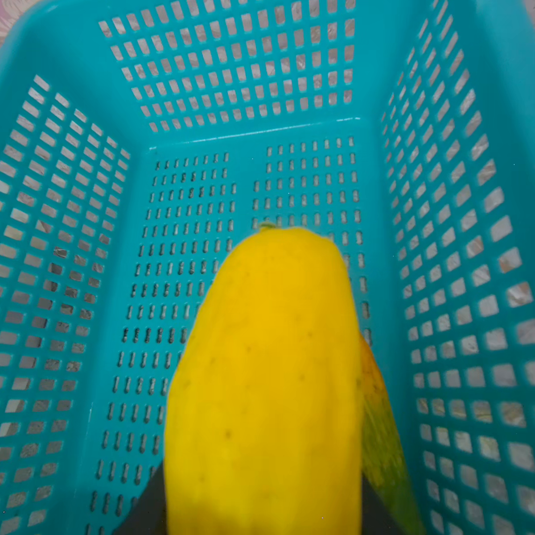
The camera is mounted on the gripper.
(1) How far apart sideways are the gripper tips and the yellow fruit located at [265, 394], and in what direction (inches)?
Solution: right by 0.1
